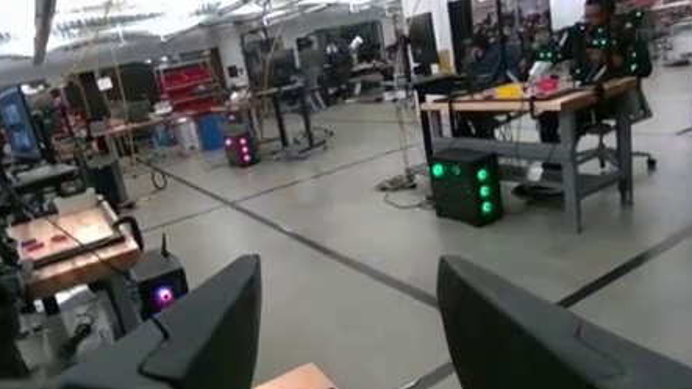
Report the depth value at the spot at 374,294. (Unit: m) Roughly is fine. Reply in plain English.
Its depth is about 2.9m.
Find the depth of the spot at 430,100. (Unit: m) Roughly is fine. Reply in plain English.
Roughly 3.8m from the viewpoint.
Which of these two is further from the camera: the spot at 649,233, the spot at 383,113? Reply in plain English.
The spot at 383,113 is further away.
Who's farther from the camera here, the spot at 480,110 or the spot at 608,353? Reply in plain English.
The spot at 480,110 is more distant.
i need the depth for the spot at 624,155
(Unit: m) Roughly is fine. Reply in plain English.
Roughly 3.4m.
